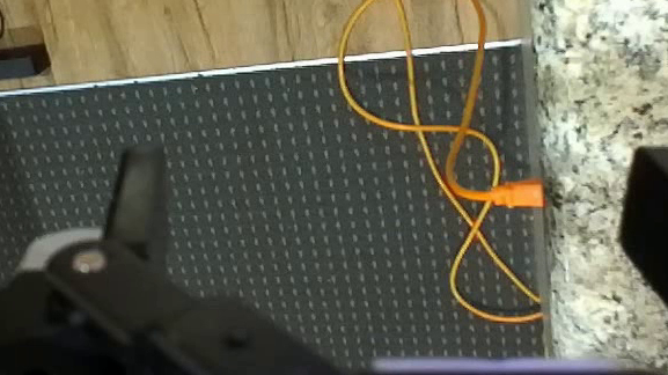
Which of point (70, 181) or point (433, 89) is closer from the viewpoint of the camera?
point (433, 89)

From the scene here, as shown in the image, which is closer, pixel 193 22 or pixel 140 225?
pixel 140 225

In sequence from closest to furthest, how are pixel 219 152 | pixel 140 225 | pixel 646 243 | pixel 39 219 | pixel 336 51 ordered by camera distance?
pixel 140 225
pixel 646 243
pixel 336 51
pixel 219 152
pixel 39 219

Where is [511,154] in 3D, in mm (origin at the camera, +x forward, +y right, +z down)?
(1405, 281, -56)

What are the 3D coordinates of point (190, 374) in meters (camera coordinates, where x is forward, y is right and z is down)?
(0.088, -0.015, 0.019)

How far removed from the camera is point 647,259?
0.161m

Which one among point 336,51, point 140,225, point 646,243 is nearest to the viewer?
point 140,225

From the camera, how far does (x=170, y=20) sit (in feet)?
4.470

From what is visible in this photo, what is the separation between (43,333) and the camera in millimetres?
110

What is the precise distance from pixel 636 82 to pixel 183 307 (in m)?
0.350

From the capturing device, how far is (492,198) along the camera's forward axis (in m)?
1.386

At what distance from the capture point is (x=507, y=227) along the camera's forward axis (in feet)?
4.828

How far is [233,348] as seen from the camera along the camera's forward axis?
0.300 feet

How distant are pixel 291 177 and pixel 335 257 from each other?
173 millimetres

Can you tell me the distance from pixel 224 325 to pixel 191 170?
1409 millimetres

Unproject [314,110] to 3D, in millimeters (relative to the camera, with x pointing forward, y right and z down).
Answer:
(1403, -34, -128)

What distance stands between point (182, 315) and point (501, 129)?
1.318 meters

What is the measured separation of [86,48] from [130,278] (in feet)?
4.514

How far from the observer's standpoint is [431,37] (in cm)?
132.6

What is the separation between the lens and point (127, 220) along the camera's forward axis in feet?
0.418

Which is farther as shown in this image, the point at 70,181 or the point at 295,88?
the point at 70,181

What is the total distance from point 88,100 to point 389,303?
64.8cm

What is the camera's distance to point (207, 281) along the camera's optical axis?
5.231ft
